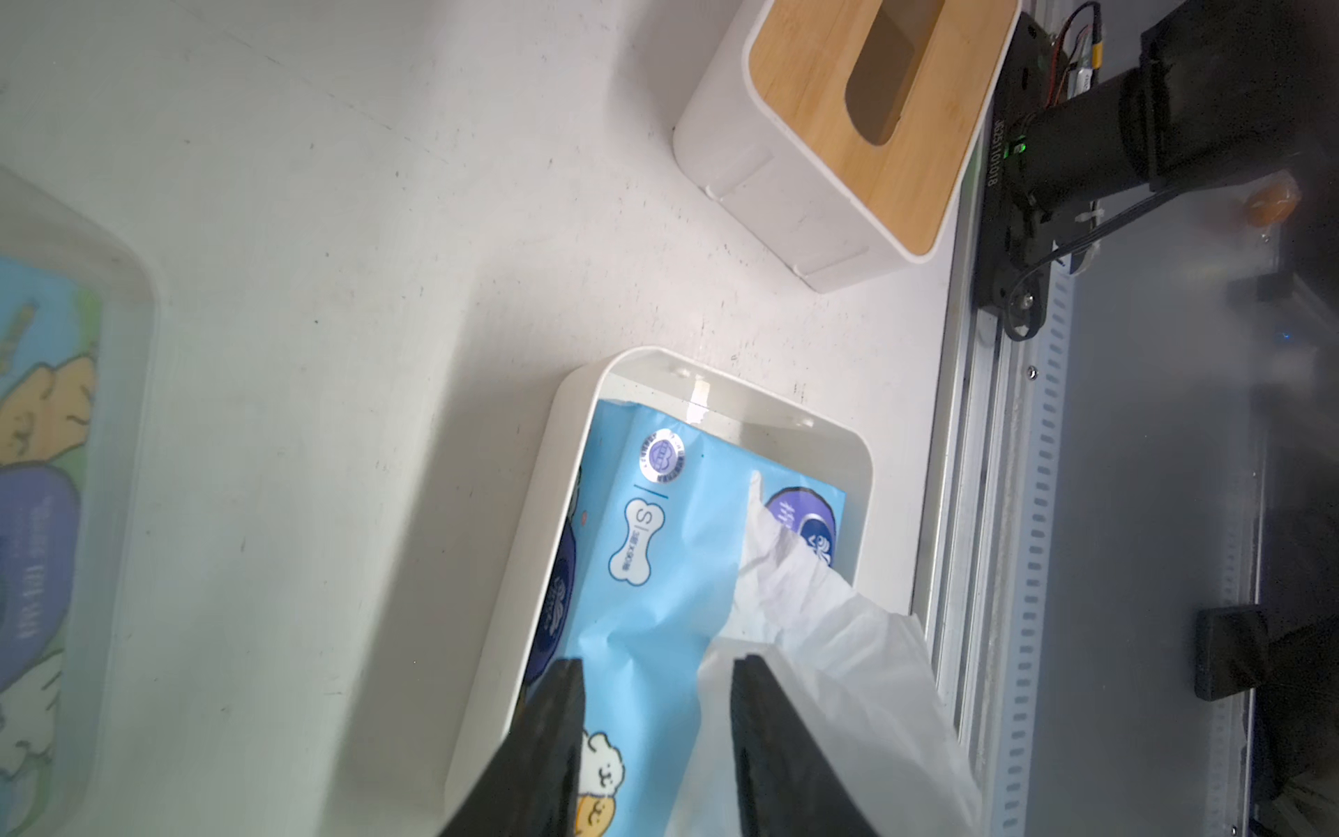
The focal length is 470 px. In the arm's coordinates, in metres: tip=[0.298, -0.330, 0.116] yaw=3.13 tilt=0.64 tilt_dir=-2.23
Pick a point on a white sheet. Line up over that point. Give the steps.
White sheet: at (812, 615)
Going straight down, the gripper lands at: (601, 605)
Error right in the image: about 0.071 m
Error up in the image: about -0.011 m
Image right, in the arm's axes = (cos(yaw), sin(yaw)) = (cos(3.13), sin(3.13)) = (-1.000, 0.012)
Image up, in the arm's axes = (-sin(yaw), cos(yaw)) = (-0.012, -1.000)
Move = error right * image right + error up * image up = 0.071 * (-1.000, 0.012) + (-0.011) * (-0.012, -1.000) = (-0.071, 0.012) m
Goal = tip + move = (0.298, -0.330) + (-0.071, 0.012) = (0.227, -0.318) m
Length of the move = sqrt((-0.071)^2 + 0.012^2) = 0.072 m
Lined up before the move (within 0.02 m)? 0.072 >= 0.02, so no
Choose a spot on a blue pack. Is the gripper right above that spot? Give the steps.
Blue pack: at (652, 552)
Going straight down, the gripper lands at: (601, 605)
Error right in the image: about 0.016 m
Error up in the image: about 0.012 m
Image right, in the arm's axes = (cos(yaw), sin(yaw)) = (cos(3.13), sin(3.13)) = (-1.000, 0.012)
Image up, in the arm's axes = (-sin(yaw), cos(yaw)) = (-0.012, -1.000)
Move = error right * image right + error up * image up = 0.016 * (-1.000, 0.012) + 0.012 * (-0.012, -1.000) = (-0.016, -0.012) m
Goal = tip + move = (0.298, -0.330) + (-0.016, -0.012) = (0.282, -0.342) m
Length of the move = sqrt((-0.016)^2 + (-0.012)^2) = 0.02000 m
Lined up (within 0.02 m)? 0.02000 >= 0.02, so no
